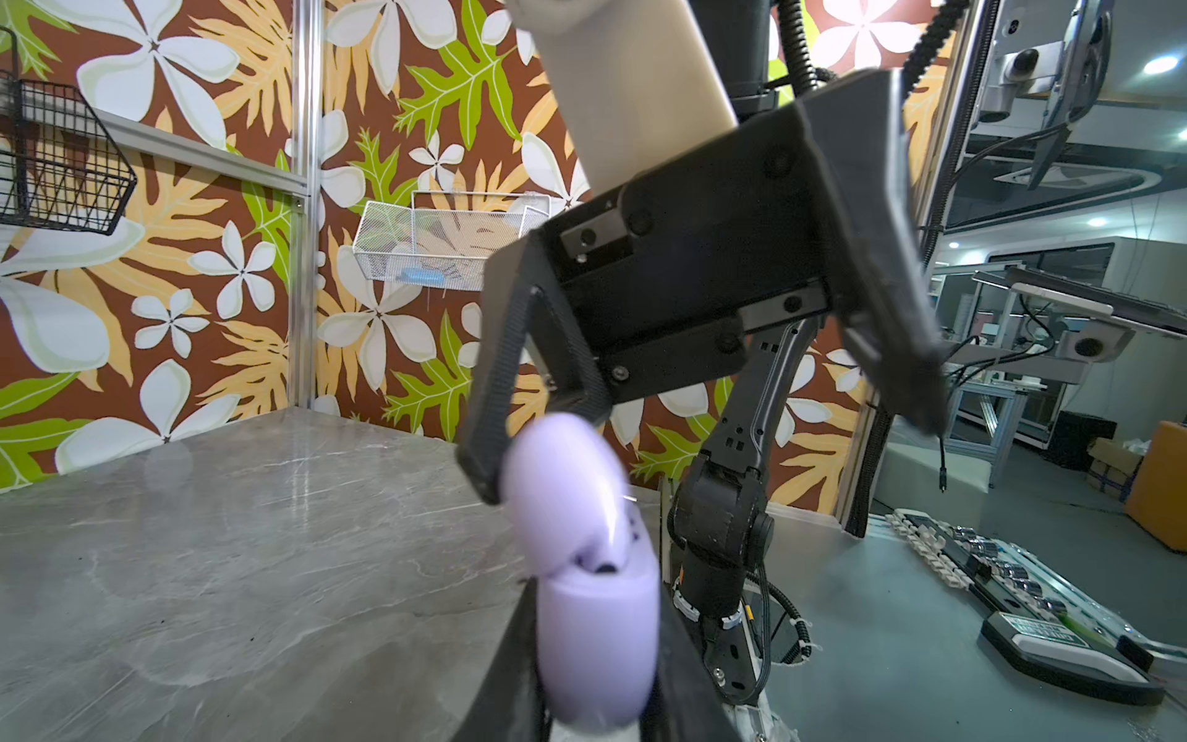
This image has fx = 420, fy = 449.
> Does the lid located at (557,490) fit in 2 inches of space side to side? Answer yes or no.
Yes.
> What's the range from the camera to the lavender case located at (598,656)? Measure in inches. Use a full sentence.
From the lens, the lavender case located at (598,656) is about 2.4 inches away.
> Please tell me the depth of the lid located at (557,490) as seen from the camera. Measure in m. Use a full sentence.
Relative to the camera, the lid located at (557,490) sits at a depth of 0.070 meters.
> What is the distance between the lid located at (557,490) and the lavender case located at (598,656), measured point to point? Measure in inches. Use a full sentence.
The actual distance between the lid located at (557,490) and the lavender case located at (598,656) is close to 0.9 inches.
